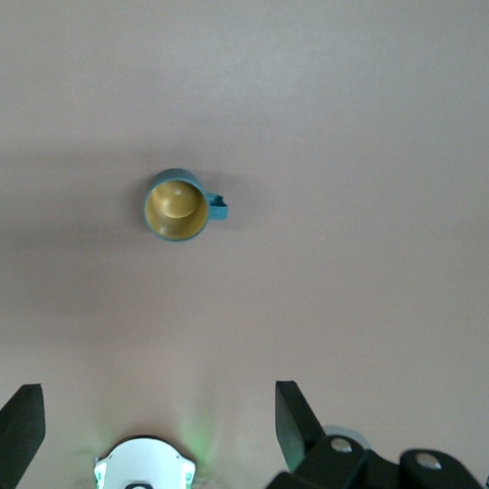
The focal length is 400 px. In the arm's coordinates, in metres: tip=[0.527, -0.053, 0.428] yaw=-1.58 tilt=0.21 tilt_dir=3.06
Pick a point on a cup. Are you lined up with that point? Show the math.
Cup: at (179, 208)
Where the gripper would land: (179, 193)
Gap right in the image ~ 0.000 m
Gap up in the image ~ -0.021 m
Image right, in the arm's axes = (cos(yaw), sin(yaw)) = (cos(-1.58), sin(-1.58)) = (-0.009, -1.000)
Image up, in the arm's axes = (-sin(yaw), cos(yaw)) = (1.000, -0.009)
Move = gap right * image right + gap up * image up = 0.000 * (-0.009, -1.000) + (-0.021) * (1.000, -0.009) = (-0.021, 0.000) m
Goal = tip + move = (0.527, -0.053) + (-0.021, 0.000) = (0.506, -0.053) m
Distance to move = sqrt((-0.021)**2 + 0.000**2) = 0.021 m
Lined up (within 0.02 m)? 0.021 >= 0.02, so no
